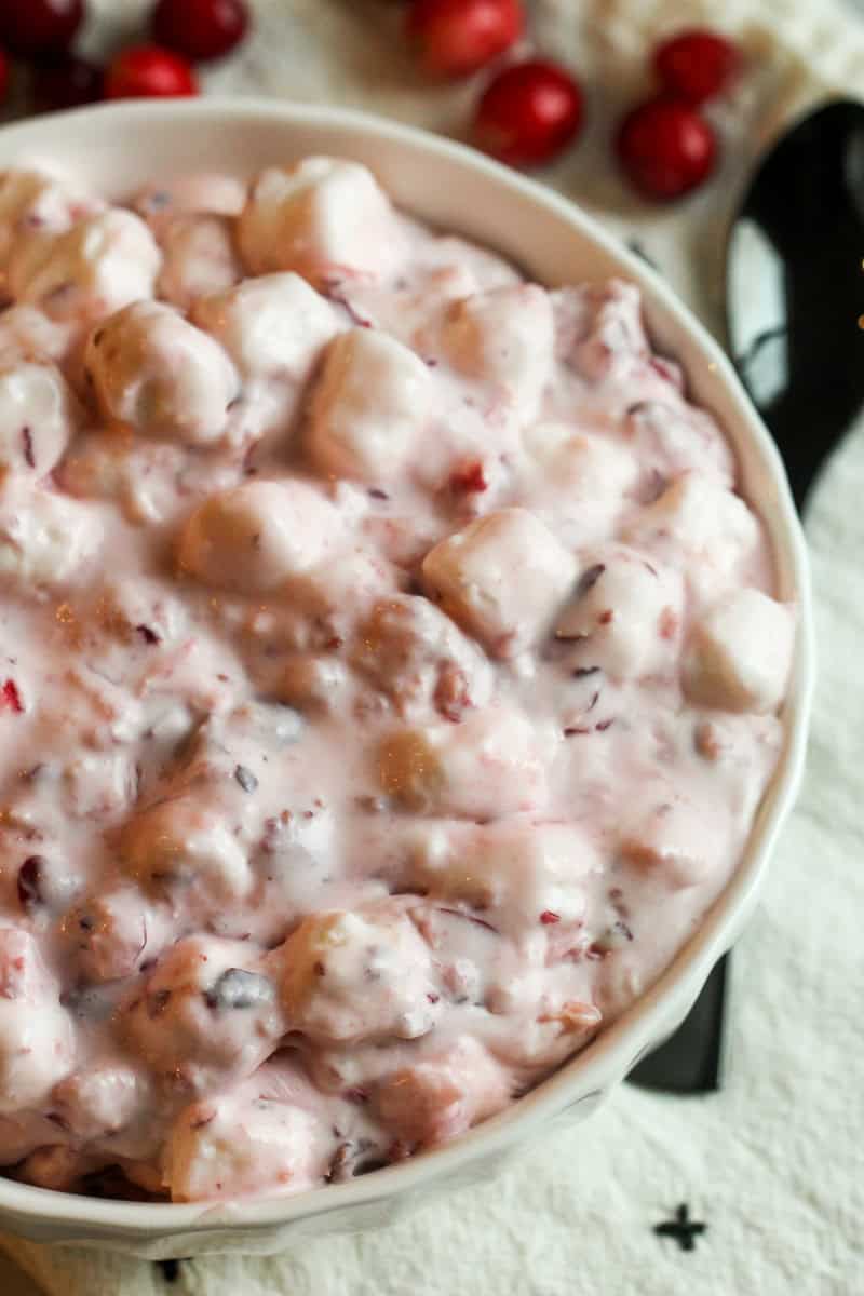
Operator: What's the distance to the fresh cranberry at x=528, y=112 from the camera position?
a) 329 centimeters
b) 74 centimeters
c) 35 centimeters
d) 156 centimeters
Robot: c)
